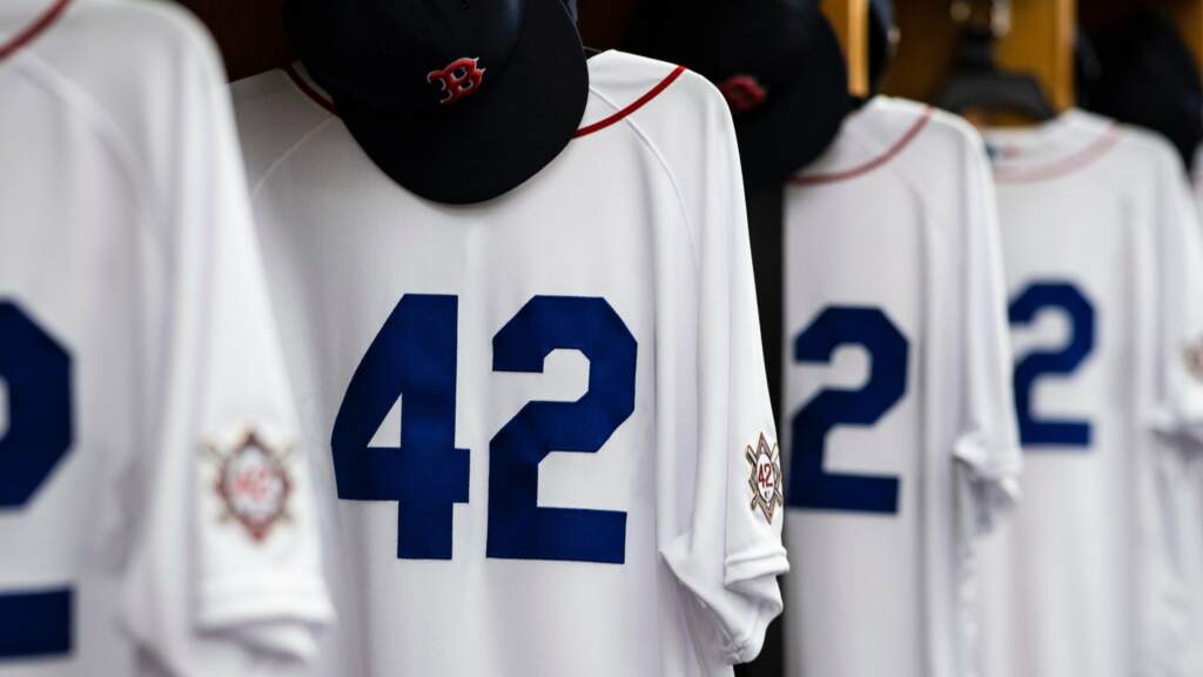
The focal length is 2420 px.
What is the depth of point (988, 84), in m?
2.511
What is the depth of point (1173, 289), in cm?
250.6
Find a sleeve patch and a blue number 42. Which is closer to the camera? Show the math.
Sleeve patch: pixel (253, 483), depth ~ 144.3 cm
Blue number 42: pixel (511, 448), depth ~ 178.4 cm
Comparison: 144.3 < 178.4
Answer: sleeve patch
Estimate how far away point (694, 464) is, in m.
1.784
